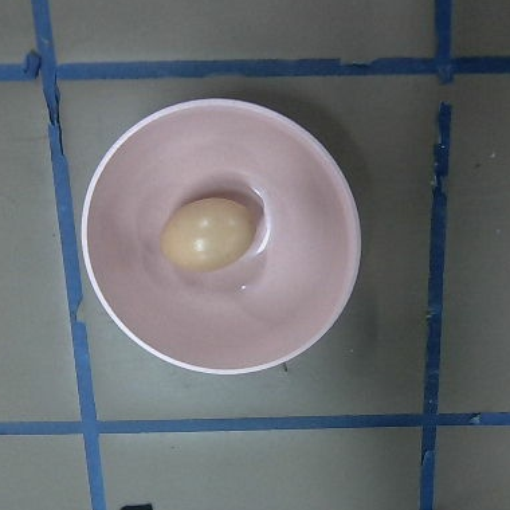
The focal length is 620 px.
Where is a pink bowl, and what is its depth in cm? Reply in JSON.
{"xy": [244, 317], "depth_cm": 37.4}
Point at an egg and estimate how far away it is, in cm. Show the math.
Position in the image: (210, 232)
Opposite edges: (161, 250), (253, 219)
Apparent size = √((253 - 161)² + (250 - 219)²) = 97 px
Actual size ≈ 5.5 cm
Distance = focal length · actual size / apparent size = 620 · 5.5 / 97 = 35.2 cm
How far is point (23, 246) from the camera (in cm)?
37.9
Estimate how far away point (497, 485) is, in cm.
43.9
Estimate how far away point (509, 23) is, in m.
0.351
